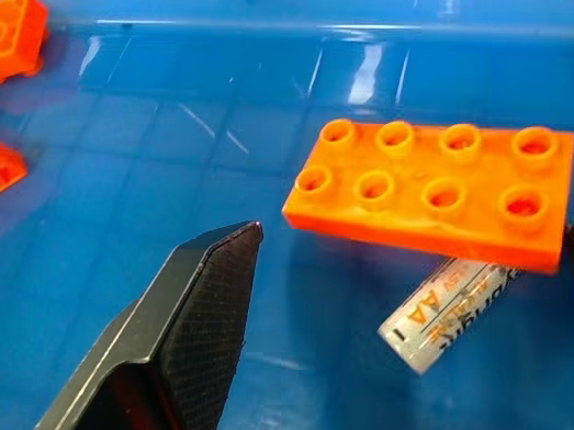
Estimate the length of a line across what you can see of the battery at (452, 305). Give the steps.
True span: about 1.3 cm
Opposite edges: (425, 279), (470, 323)
Apparent span = sqrt((470 - 425)^2 + (323 - 279)^2) = 63 px
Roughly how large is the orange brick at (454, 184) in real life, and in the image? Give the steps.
True span: about 5.8 cm
Opposite edges: (308, 159), (566, 204)
Apparent span = sqrt((566 - 308)^2 + (204 - 159)^2) = 262 px
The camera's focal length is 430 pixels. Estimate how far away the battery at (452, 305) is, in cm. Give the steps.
Distance = focal length * true span / apparent span = 430 * 1.3 / 63 = 8.9 cm
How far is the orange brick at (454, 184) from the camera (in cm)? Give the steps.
Distance = focal length * true span / apparent span = 430 * 5.8 / 262 = 9.5 cm
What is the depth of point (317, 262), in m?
0.11
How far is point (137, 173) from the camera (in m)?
0.14
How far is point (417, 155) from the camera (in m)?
0.10
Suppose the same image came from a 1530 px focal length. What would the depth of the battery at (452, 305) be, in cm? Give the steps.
Distance = focal length * true span / apparent span = 1530 * 1.3 / 63 = 31.6 cm
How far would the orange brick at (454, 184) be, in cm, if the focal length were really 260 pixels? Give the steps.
Distance = focal length * true span / apparent span = 260 * 5.8 / 262 = 5.8 cm
